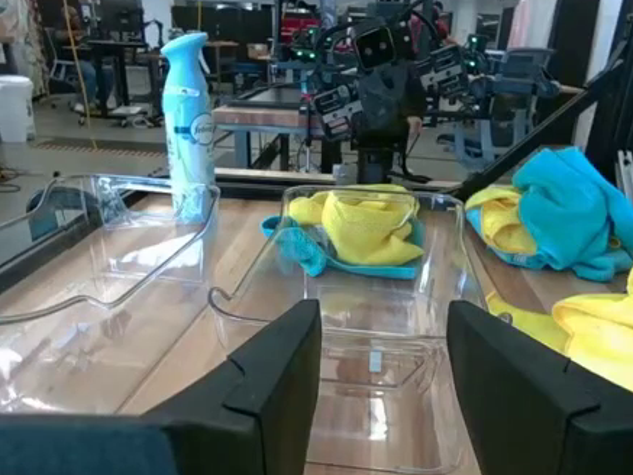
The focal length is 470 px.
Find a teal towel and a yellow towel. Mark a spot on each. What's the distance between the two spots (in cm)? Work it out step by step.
Teal towel: at (574, 209), depth ≈ 53.2 cm
Yellow towel: at (365, 219), depth ≈ 53.4 cm
Difference in the image plane ≈ 23.8 cm
Depth difference = 53.4 − 53.2 = 0.2 cm
Total distance = √(difference in the image plane² + depth difference²) = √(23.8² + 0.2²) = 23.8 cm
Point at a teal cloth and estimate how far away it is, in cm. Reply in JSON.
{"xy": [302, 248], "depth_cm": 50.0}
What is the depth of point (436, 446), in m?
0.298
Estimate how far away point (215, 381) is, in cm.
6.7
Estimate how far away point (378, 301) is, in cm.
46.2
